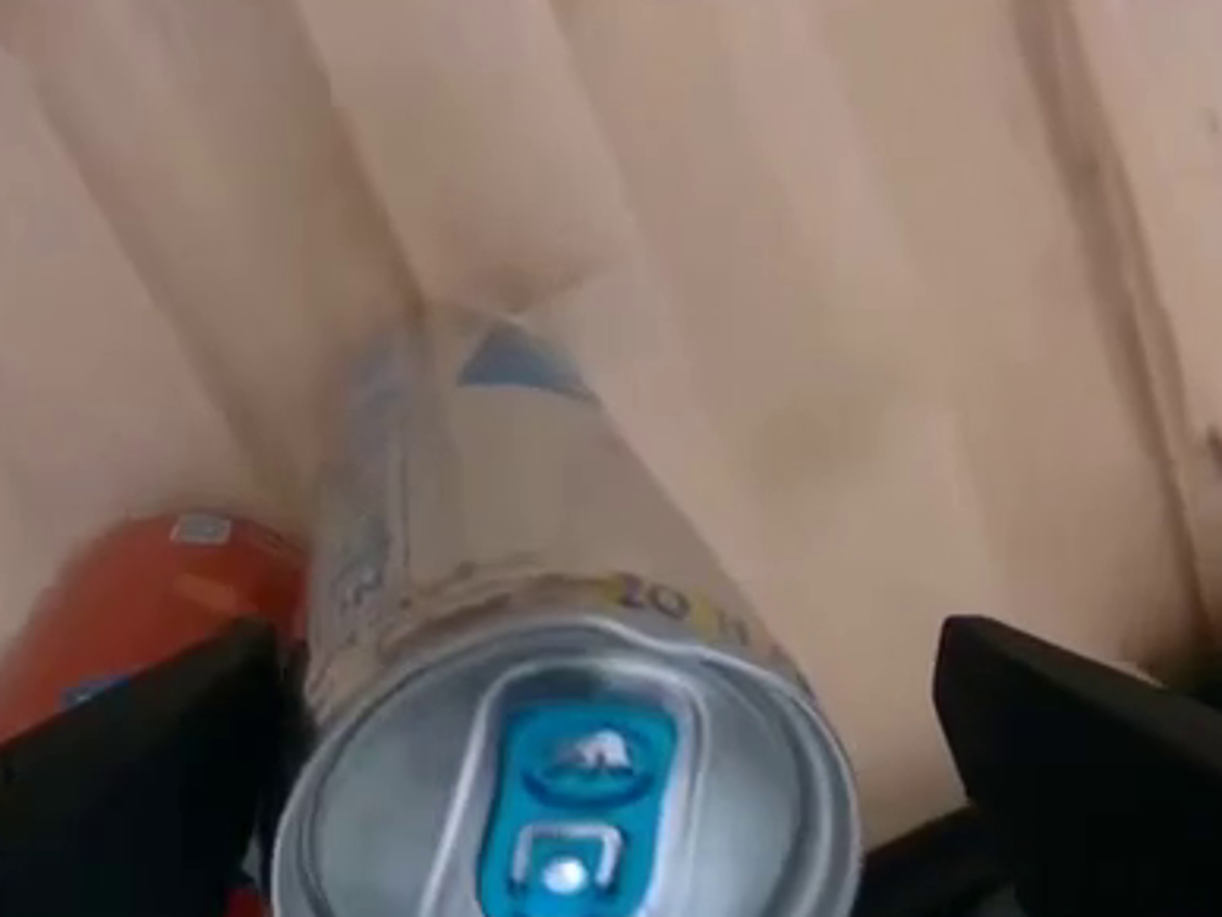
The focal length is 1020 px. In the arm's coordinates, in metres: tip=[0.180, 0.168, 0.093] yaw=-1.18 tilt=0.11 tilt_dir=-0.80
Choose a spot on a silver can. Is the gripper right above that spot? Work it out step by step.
Silver can: pixel (571, 830)
Where the gripper would land: (623, 653)
Offset right in the picture ≈ -0.009 m
Offset up in the picture ≈ -0.006 m
Picture right, in the arm's axes = (cos(yaw), sin(yaw)) = (cos(-1.18), sin(-1.18)) = (0.381, -0.925)
Picture up, in the arm's axes = (-sin(yaw), cos(yaw)) = (0.925, 0.381)
Move = offset right × picture right + offset up × picture up = -0.009 × (0.381, -0.925) + (-0.006) × (0.925, 0.381) = (-0.009, 0.006) m
New position = tip + move = (0.180, 0.168) + (-0.009, 0.006) = (0.171, 0.174) m
Distance to move = √((-0.009)² + 0.006²) = 0.011 m
Lined up (within 0.02 m)? 0.011 < 0.02, so yes
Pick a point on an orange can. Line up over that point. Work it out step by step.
Orange can: pixel (187, 571)
Where the gripper would land: (623, 653)
Offset right in the picture ≈ -0.064 m
Offset up in the picture ≈ -0.021 m (measured in the arm's xy plane; from this camera angle, the point appears above the landing spot)
Picture right, in the arm's axes = (cos(yaw), sin(yaw)) = (cos(-1.18), sin(-1.18)) = (0.381, -0.925)
Picture up, in the arm's axes = (-sin(yaw), cos(yaw)) = (0.925, 0.381)
Move = offset right × picture right + offset up × picture up = -0.064 × (0.381, -0.925) + (-0.021) × (0.925, 0.381) = (-0.044, 0.051) m
New position = tip + move = (0.180, 0.168) + (-0.044, 0.051) = (0.136, 0.219) m
Distance to move = √((-0.044)² + 0.051²) = 0.067 m
Lined up to begin with (within 0.02 m)? 0.067 ≥ 0.02, so no
